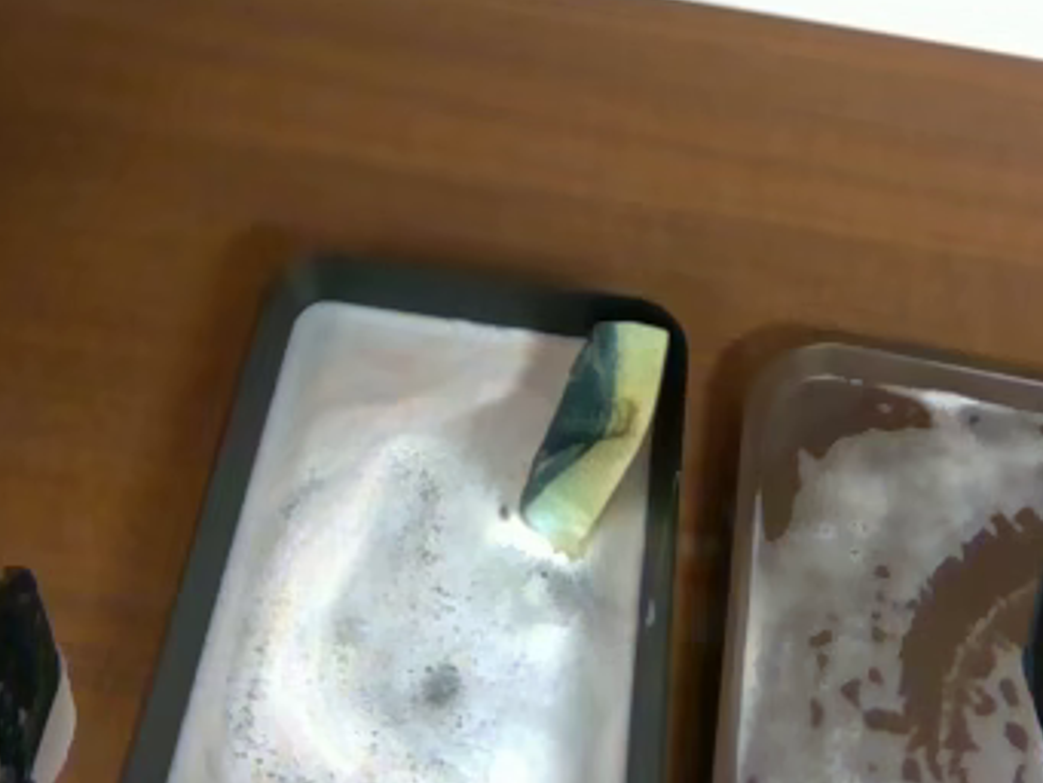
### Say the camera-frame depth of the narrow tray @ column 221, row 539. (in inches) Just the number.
16.0

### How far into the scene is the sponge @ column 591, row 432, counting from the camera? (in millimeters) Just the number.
406

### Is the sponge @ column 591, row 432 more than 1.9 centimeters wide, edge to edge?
yes

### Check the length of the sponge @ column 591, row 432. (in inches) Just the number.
3.8

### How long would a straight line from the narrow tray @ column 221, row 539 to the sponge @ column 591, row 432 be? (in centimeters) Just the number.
15.8

